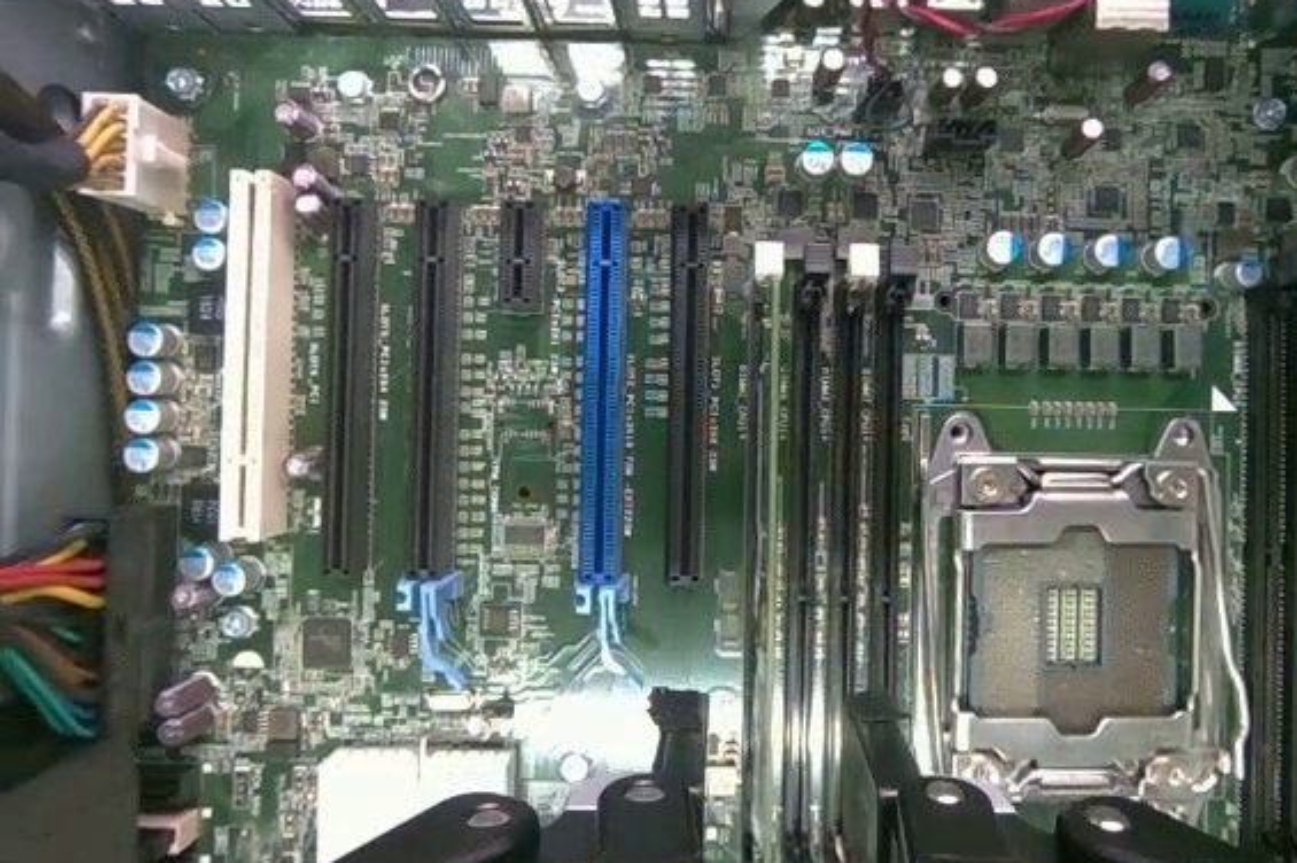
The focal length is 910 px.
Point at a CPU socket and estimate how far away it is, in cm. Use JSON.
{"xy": [1093, 678], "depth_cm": 22.1}
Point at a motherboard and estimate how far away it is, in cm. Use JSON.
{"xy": [777, 375], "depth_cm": 22.1}
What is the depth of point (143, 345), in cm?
21.2
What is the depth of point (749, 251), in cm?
22.4
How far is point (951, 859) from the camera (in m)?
0.085
